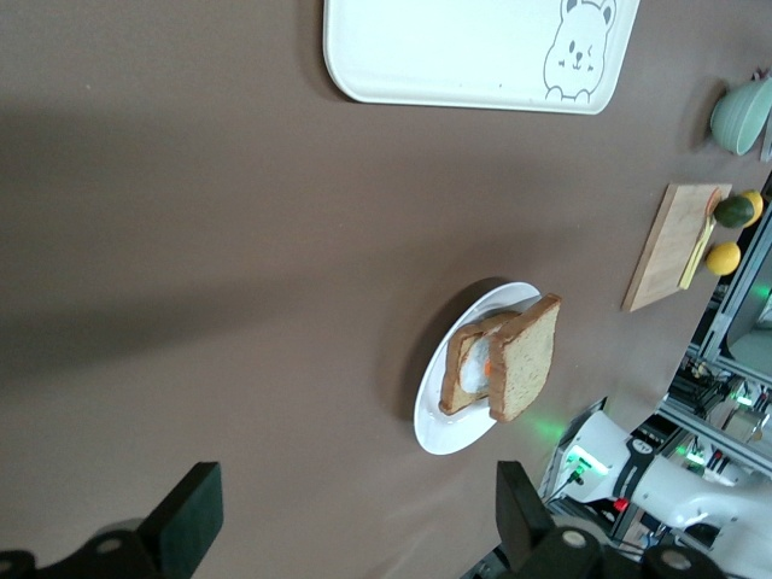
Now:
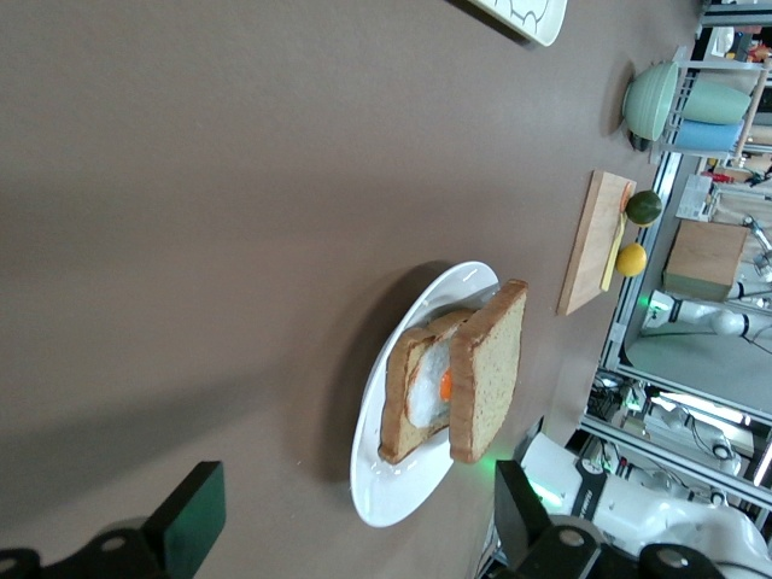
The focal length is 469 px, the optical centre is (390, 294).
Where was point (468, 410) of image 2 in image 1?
[500, 386]
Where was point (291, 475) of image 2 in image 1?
[378, 411]
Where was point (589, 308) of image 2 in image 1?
[665, 304]
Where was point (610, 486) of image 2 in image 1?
[656, 467]
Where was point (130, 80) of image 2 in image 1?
[312, 213]
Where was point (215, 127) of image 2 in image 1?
[349, 225]
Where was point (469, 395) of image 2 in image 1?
[501, 375]
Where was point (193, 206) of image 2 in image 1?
[335, 265]
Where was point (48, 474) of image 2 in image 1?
[265, 392]
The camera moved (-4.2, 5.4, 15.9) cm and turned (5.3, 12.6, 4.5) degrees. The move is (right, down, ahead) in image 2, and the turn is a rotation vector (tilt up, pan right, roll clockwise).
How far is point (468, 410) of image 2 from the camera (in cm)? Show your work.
In image 1: (500, 386)
Lens distortion: small
Corrected for the turn = (500, 386) rotated by (-5.3, -12.6, -4.5) degrees = (405, 424)
Shift in x = 405 − 468 = -63 px
Pixels from centre = 405 − 390 = 15 px
Depth = (focal length × move right − pixels from centre × move ahead) ÷ shift = (469 × (-4.2) − 15 × 15.9) ÷ (-63) = (-1969.8 − 238.5) ÷ (-63) = -2208.3 ÷ (-63) = 35.1 cm
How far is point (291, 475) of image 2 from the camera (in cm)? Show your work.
In image 1: (378, 411)
Lens distortion: small
Corrected for the turn = (378, 411) rotated by (-5.3, -12.6, -4.5) degrees = (282, 467)
Shift in x = 282 − 291 = -9 px, too small to triangulate
Estimated depth ≈ 29.9 cm
